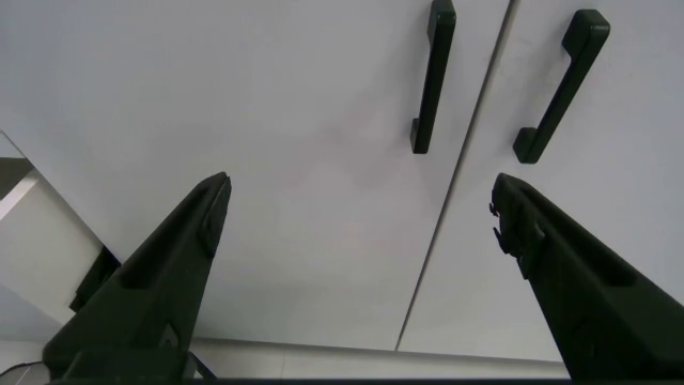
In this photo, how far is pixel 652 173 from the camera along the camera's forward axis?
279 millimetres

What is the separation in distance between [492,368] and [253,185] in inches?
20.75

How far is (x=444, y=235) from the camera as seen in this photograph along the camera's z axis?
1.161ft

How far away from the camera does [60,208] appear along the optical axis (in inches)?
14.79

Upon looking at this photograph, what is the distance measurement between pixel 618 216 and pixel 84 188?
20.17 inches

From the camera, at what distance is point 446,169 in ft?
0.959

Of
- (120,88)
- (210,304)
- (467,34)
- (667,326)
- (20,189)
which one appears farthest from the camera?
(210,304)

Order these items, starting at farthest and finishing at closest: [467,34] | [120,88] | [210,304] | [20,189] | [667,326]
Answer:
1. [210,304]
2. [20,189]
3. [120,88]
4. [467,34]
5. [667,326]

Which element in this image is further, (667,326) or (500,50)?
(500,50)

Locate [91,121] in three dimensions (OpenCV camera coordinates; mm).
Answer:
(-206, -58, 285)

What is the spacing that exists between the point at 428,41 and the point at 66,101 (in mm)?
277

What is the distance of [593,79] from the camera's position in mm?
228

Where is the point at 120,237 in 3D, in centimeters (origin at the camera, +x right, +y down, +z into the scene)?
(-26.2, 5.5, 41.1)

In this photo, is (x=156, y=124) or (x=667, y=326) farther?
(x=156, y=124)

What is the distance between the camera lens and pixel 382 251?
1.249 feet

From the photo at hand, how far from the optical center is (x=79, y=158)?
319 mm

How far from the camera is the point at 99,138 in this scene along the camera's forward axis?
29.8cm

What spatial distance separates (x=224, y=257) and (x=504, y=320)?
1.237 ft

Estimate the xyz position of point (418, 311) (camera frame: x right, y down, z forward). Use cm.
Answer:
(10.5, 16.3, 47.1)

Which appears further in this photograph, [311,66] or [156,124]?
[156,124]

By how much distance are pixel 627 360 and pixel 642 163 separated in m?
0.281

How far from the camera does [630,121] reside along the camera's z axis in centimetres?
24.8

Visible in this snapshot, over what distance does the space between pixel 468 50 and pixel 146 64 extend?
221 mm
